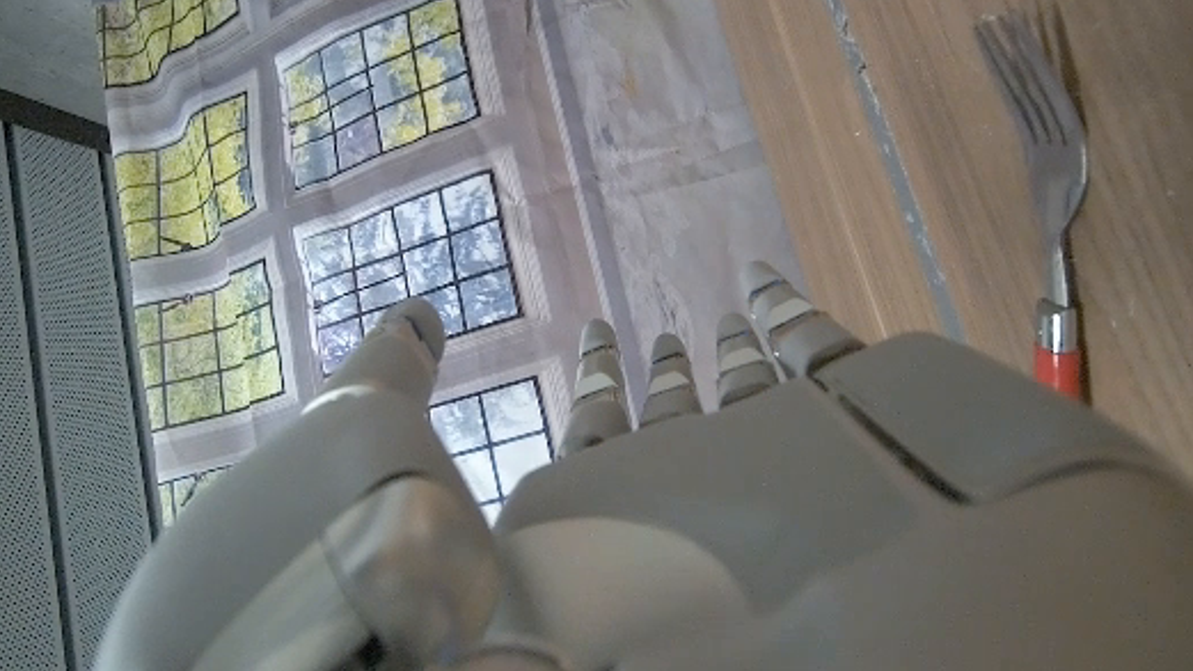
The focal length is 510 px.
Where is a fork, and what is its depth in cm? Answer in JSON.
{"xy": [1026, 79], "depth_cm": 16.2}
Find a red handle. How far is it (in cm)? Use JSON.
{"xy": [1059, 365], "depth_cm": 18.2}
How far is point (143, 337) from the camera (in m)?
0.71
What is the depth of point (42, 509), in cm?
103.4
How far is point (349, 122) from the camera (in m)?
0.66
